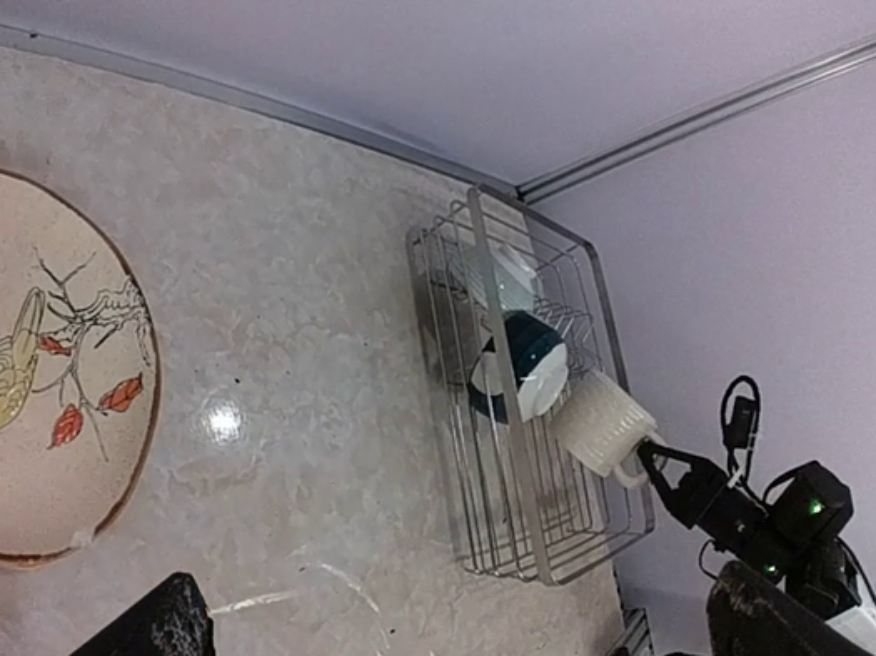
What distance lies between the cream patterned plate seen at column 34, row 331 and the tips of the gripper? roughly 27.8 cm
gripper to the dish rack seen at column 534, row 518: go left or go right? right
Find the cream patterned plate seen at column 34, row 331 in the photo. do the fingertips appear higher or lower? lower
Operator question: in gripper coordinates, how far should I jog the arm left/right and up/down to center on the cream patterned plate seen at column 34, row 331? left by 22.0 cm; down by 3.4 cm
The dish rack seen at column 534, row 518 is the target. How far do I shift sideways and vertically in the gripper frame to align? right by 7.7 cm; down by 29.6 cm
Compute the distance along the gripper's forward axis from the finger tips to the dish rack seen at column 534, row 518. roughly 30.9 cm
